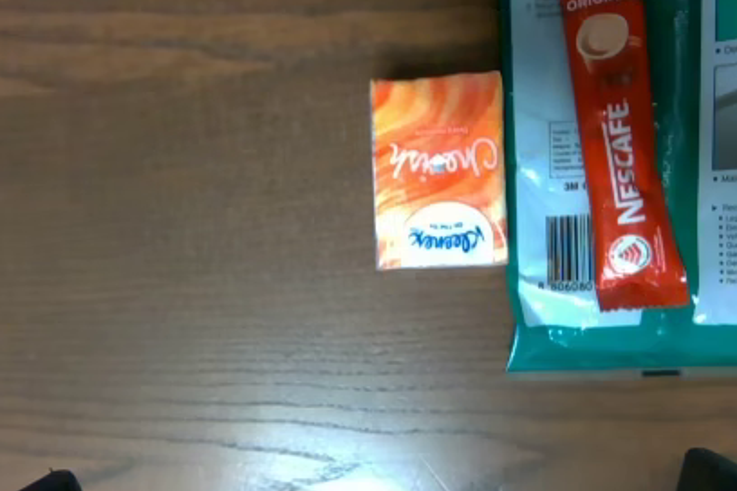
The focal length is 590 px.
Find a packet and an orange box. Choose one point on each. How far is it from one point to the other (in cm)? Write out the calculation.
Packet: at (638, 259), depth ≈ 22.4 cm
Orange box: at (438, 114), depth ≈ 22.2 cm
Difference in the image plane ≈ 9.5 cm
Depth difference = 22.4 - 22.2 = 0.2 cm
Straight-line distance = √(difference in the image plane² + depth difference²) = √(9.5² + 0.2²) = 9.5 cm
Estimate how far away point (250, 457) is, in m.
0.278
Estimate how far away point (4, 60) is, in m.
0.272
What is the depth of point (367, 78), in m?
0.253
